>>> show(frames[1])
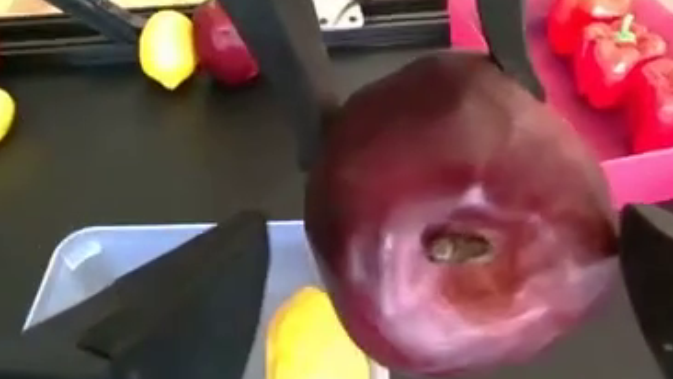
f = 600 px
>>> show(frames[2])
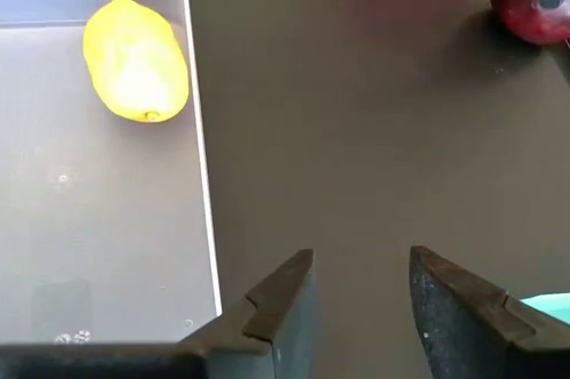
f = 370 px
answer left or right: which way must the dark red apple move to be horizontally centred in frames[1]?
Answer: left
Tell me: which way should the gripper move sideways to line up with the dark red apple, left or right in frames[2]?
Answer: right
